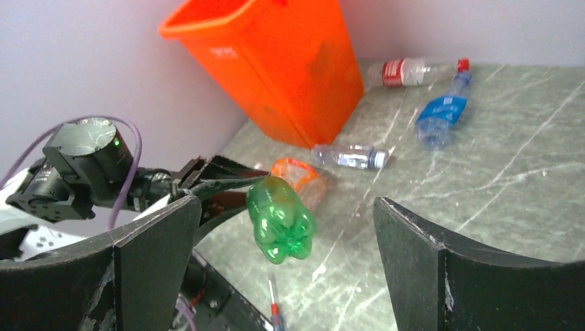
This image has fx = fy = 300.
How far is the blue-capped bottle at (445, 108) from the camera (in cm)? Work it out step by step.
Physical span ≈ 6.9 cm
Opposite edges: (430, 102), (460, 115)
Apparent span = sqrt((460 - 430)^2 + (115 - 102)^2) = 33 px
Depth = focal length * physical span / apparent span = 300 * 6.9 / 33 = 62.7 cm
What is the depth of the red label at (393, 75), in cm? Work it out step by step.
Physical span ≈ 6.2 cm
Opposite edges: (393, 61), (393, 86)
Apparent span = 86 - 61 = 25 px
Depth = focal length * physical span / apparent span = 300 * 6.2 / 25 = 74.4 cm
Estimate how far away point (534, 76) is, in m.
0.59
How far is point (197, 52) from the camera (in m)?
0.62
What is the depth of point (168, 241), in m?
0.12
